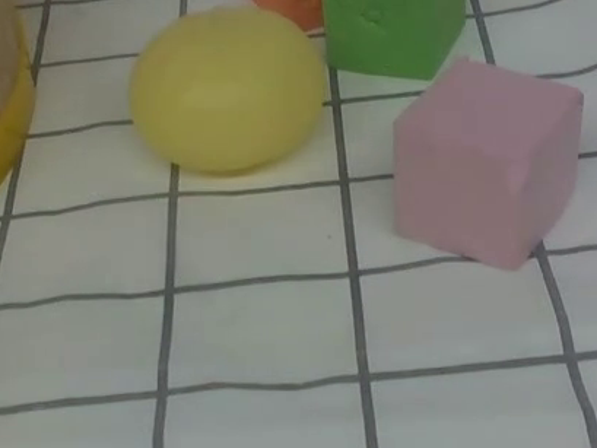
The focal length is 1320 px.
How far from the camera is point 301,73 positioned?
364 mm

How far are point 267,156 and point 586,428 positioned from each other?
0.406 ft

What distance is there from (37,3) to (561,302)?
228mm

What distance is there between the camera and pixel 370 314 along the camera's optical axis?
32.1 cm

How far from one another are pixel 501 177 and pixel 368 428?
0.068m

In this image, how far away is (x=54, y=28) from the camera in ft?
1.458

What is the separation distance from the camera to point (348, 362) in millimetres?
309

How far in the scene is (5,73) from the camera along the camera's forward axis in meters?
0.381

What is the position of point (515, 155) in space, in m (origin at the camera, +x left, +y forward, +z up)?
(-0.050, 0.310, 0.016)

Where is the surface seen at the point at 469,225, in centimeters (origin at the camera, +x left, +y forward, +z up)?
(-4.2, 32.6, 0.0)

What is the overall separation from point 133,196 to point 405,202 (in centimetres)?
8.0

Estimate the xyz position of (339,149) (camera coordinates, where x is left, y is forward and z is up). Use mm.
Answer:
(-11, 374, 21)

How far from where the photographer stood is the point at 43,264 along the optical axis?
0.350m

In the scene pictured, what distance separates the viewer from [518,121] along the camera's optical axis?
1.046ft

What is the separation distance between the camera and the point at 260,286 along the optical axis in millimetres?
334

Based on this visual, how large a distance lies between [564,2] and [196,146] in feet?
0.428

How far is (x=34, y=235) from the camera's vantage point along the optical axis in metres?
0.360
